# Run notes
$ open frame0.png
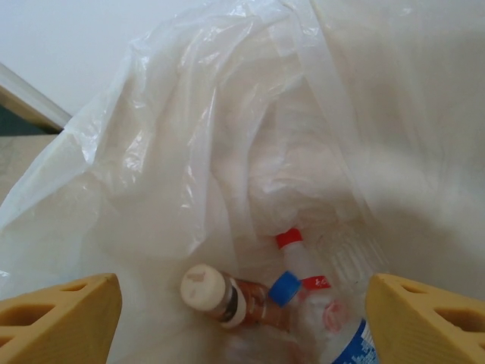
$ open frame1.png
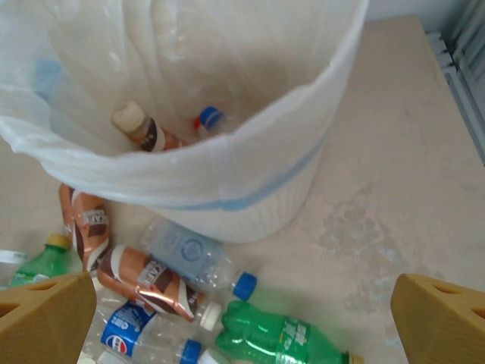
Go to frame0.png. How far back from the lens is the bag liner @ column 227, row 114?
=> 17.6 centimeters
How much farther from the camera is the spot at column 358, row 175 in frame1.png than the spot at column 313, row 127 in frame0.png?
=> 23.6 centimeters
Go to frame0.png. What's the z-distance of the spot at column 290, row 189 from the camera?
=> 26.4 centimeters
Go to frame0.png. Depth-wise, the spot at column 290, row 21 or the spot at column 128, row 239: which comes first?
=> the spot at column 290, row 21
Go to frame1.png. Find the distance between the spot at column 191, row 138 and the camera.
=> 47.2 centimeters
